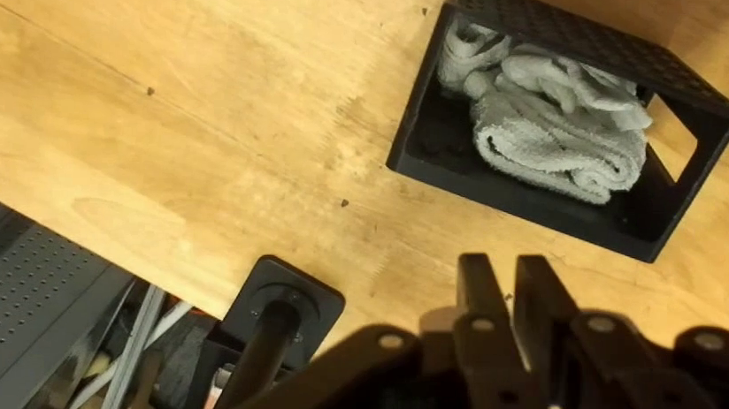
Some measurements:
1. From where the camera stands, is the black basket seen at [508, 197] or point [312, 274] closer?
A. the black basket seen at [508, 197]
B. point [312, 274]
A.
2. Distance of point [322, 39] from the lens?
A. 0.59 m
B. 0.42 m
C. 0.83 m
B.
3. Which of point [569, 246] and point [575, 101] is at the front, depth-wise?
A. point [575, 101]
B. point [569, 246]
A.
4. Tell me whether point [141, 352] is closer to the camera than point [292, 62].
A. No
B. Yes
A.
5. From the camera, how far is point [170, 350]?
A. 3.94 m
B. 2.59 m
C. 1.71 m
C.
6. Any idea how far the black basket seen at [508, 197] is from point [141, 352]?
A. 0.23 m
B. 0.43 m
C. 1.49 m
D. 0.80 m
C.
